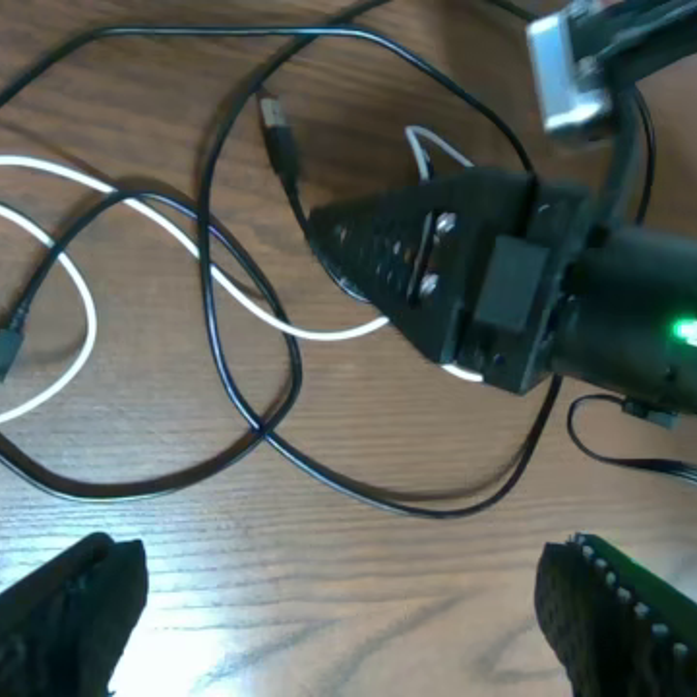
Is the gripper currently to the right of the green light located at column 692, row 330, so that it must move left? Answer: Nope.
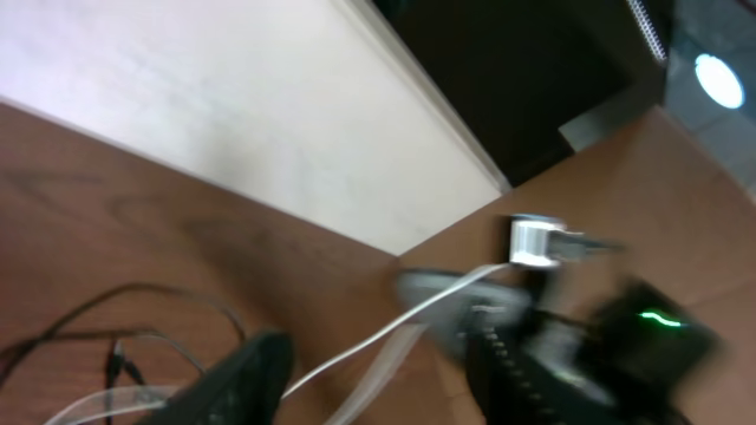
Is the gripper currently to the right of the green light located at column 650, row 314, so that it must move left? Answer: Nope.
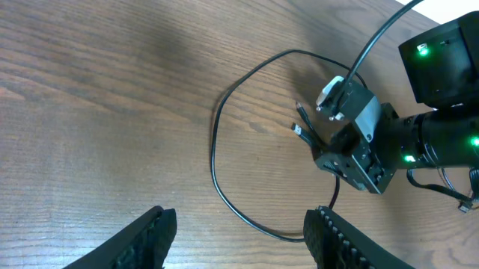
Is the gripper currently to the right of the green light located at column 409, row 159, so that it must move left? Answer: Nope.
